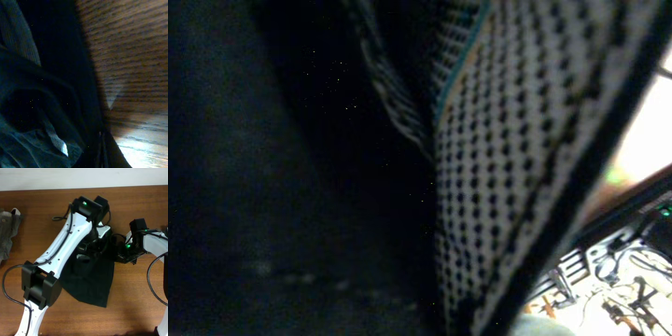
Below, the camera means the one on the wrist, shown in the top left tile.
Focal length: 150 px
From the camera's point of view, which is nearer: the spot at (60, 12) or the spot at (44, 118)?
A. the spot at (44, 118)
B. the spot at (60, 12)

B. the spot at (60, 12)

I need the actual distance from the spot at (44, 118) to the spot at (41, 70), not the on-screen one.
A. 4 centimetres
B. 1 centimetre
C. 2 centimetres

A. 4 centimetres

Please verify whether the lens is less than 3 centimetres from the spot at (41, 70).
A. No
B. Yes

A. No

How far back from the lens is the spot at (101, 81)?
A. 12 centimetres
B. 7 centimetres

B. 7 centimetres

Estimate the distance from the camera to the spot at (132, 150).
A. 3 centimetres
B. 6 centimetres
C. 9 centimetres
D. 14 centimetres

C. 9 centimetres

